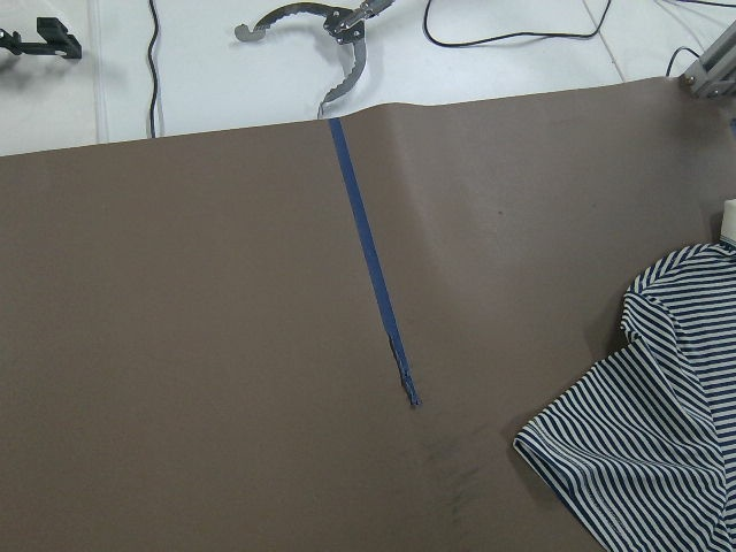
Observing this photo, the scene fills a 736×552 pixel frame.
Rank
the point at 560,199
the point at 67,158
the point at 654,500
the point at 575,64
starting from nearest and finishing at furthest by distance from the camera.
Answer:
the point at 654,500 < the point at 67,158 < the point at 560,199 < the point at 575,64

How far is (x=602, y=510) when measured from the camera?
0.382 meters

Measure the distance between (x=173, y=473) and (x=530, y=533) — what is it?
24.7 cm

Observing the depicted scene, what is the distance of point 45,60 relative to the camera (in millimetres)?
567

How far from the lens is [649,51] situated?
0.708 metres

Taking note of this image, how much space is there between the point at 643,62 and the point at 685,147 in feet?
0.804

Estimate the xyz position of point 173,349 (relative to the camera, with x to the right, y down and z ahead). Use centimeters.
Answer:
(-14.0, 5.0, 38.2)

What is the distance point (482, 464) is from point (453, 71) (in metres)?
0.469

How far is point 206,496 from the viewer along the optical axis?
0.351 m

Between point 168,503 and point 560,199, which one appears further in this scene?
point 560,199

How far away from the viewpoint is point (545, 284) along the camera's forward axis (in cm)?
44.2

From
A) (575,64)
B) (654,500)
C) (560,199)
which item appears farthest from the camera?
(575,64)

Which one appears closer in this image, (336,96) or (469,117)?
(469,117)

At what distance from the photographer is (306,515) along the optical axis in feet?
1.162

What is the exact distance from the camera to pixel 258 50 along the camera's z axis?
61.8 cm

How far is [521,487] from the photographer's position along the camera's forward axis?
38.1cm

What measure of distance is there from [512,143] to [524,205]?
0.064m

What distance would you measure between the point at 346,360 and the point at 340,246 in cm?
9.3

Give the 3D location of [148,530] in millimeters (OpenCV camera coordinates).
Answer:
(-140, 160, 339)

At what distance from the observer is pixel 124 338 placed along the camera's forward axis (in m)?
0.380

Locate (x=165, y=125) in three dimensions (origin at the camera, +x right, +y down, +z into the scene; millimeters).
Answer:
(-213, -160, 560)

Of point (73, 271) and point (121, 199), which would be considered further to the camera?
point (121, 199)

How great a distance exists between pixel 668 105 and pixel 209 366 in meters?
0.499
